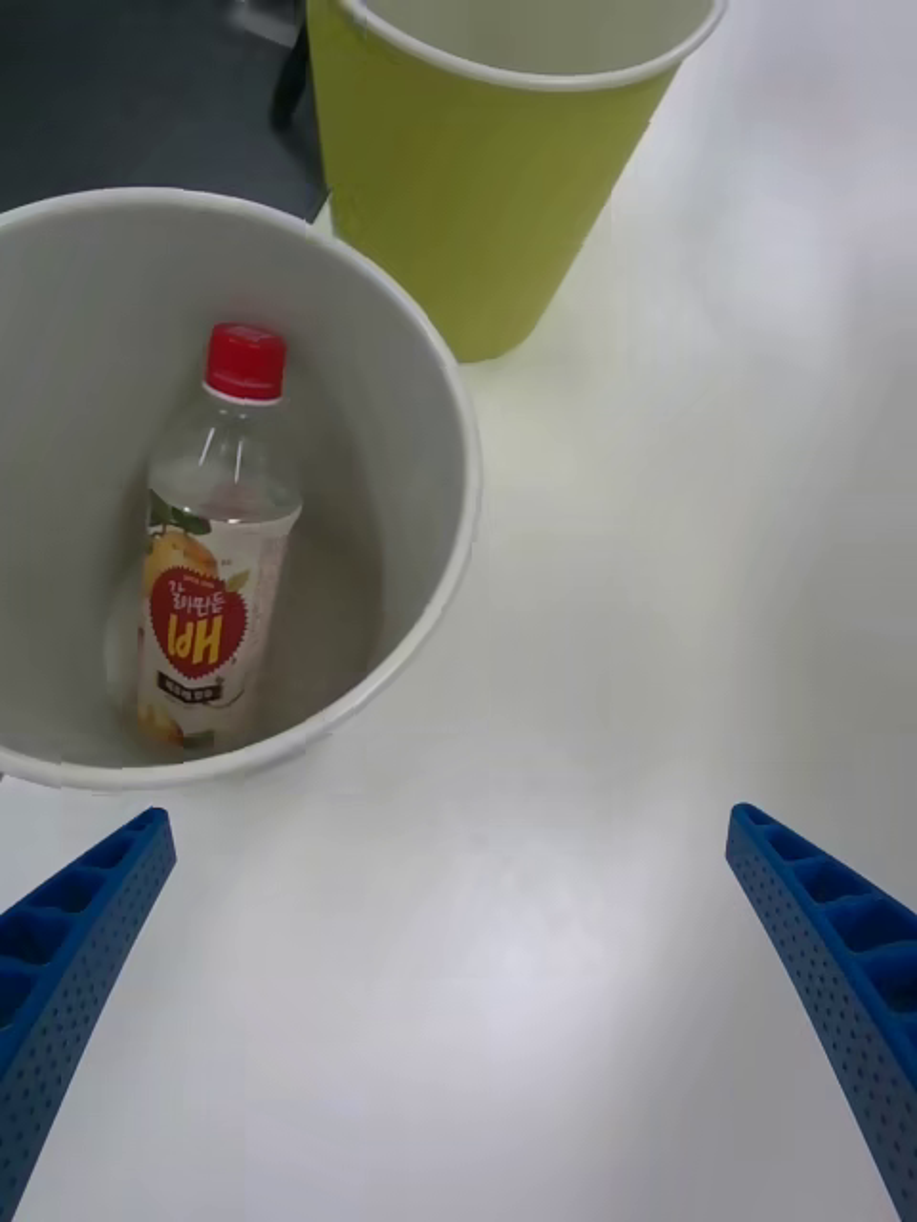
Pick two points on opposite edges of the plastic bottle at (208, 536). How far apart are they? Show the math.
Real size: about 6.0 cm
Opposite edges: (147, 533), (285, 541)
Size in the image = sqrt((285 - 147)^2 + (541 - 533)^2) = 138 px
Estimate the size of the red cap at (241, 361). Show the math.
Real size: about 3.0 cm
Opposite edges: (209, 358), (283, 367)
Size in the image = sqrt((283 - 209)^2 + (367 - 358)^2) = 75 px
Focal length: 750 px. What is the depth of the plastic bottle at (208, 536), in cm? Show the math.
Distance from the camera = focal length * real size / size in the image = 750 * 6.0 / 138 = 32.6 cm
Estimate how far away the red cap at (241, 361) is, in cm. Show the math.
Distance from the camera = focal length * real size / size in the image = 750 * 3.0 / 75 = 30.0 cm
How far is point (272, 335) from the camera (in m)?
0.320
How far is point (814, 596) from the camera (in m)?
0.518
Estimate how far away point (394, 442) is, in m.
0.321
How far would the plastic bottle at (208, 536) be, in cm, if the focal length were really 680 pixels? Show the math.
Distance from the camera = focal length * real size / size in the image = 680 * 6.0 / 138 = 29.6 cm
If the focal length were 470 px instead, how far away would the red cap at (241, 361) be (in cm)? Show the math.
Distance from the camera = focal length * real size / size in the image = 470 * 3.0 / 75 = 18.8 cm
